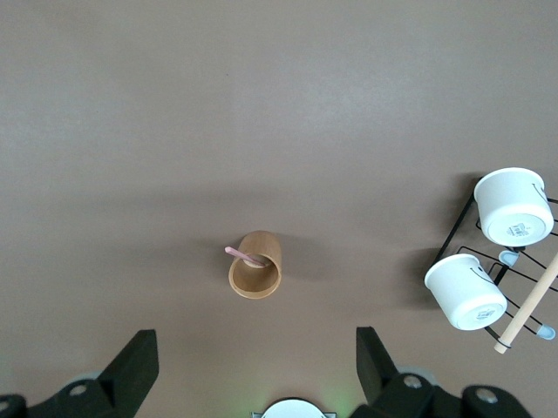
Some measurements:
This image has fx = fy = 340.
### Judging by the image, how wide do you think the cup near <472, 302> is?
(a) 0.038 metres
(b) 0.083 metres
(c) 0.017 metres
(b) 0.083 metres

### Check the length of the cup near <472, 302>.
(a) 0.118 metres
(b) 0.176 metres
(a) 0.118 metres

